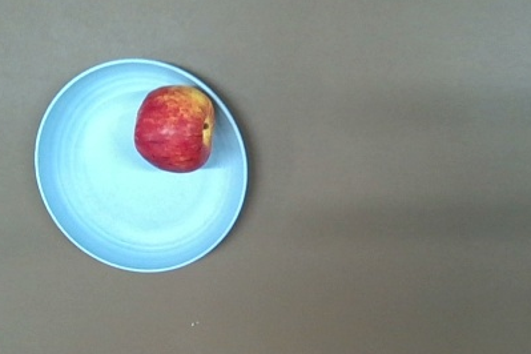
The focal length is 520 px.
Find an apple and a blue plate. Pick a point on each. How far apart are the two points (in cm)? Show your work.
Apple: pixel (175, 123), depth ≈ 41.7 cm
Blue plate: pixel (143, 217), depth ≈ 51.3 cm
Gap across the image ≈ 8.6 cm
Depth gap = 51.3 - 41.7 = 9.6 cm
Total distance = √(gap across the image² + depth gap²) = √(8.6² + 9.6²) = 12.9 cm
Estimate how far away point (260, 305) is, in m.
0.544
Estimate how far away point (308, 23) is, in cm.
46.3
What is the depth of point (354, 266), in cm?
52.9
